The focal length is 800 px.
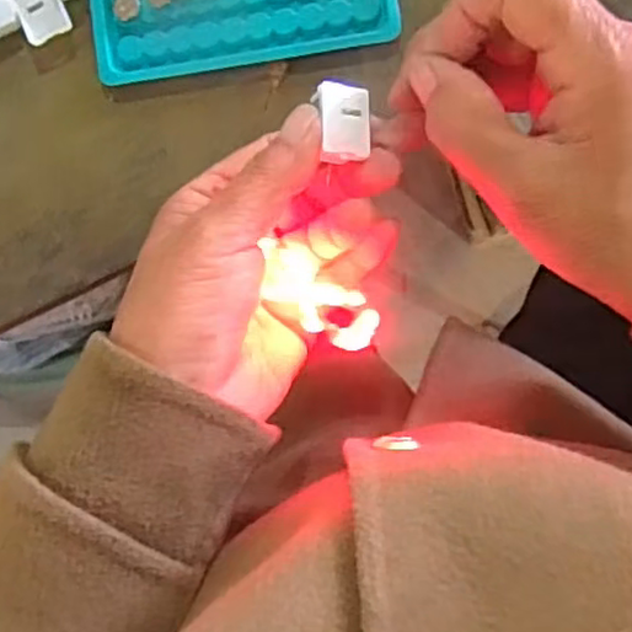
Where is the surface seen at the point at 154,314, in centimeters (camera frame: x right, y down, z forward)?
(-5.3, -0.1, 26.0)

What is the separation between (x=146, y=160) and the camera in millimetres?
343

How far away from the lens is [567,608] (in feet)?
0.645

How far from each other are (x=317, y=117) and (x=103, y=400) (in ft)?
0.394

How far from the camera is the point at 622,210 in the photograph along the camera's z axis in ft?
0.790

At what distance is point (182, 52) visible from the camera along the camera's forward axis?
13.30 inches

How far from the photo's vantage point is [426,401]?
0.369m

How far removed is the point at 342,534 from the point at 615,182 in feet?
0.421

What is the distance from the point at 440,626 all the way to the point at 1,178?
26.4 centimetres

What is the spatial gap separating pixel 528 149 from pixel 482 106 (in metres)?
0.019

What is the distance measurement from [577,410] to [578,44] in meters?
0.194

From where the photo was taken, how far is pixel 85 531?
246 mm

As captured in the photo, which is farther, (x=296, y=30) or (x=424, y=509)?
(x=296, y=30)

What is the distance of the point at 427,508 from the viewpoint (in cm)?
21.9

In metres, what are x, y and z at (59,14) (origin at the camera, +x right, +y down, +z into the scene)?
(-0.110, -0.129, 0.332)

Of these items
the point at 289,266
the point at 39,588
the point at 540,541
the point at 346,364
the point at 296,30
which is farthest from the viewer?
the point at 346,364

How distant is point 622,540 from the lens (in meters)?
0.203

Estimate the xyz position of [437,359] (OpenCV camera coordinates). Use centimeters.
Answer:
(5.8, 2.1, 38.9)

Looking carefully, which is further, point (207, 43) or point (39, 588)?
point (207, 43)

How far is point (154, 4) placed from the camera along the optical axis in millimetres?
333

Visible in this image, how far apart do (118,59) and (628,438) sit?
28.2cm

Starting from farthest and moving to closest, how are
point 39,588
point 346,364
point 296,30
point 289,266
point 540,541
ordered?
point 346,364, point 296,30, point 289,266, point 39,588, point 540,541
